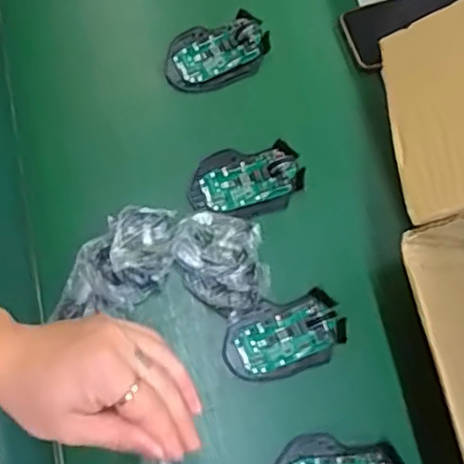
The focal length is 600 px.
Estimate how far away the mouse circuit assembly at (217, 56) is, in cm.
65.3
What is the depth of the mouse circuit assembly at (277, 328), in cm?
57.3
